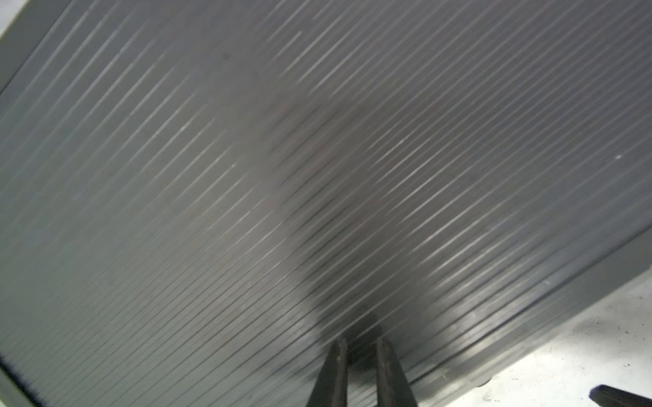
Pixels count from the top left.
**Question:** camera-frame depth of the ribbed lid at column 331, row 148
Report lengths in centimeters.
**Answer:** Looks like 9.0cm.

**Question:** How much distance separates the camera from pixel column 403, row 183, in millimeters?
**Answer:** Estimated at 88mm.

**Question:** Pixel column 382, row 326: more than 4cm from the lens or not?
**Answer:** yep

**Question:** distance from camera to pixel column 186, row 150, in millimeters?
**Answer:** Approximately 97mm.

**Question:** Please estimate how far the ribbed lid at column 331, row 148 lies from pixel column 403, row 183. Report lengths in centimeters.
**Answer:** Around 2.7cm, point to point.

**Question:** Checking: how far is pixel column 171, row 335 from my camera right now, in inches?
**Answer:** Approximately 4.5in.

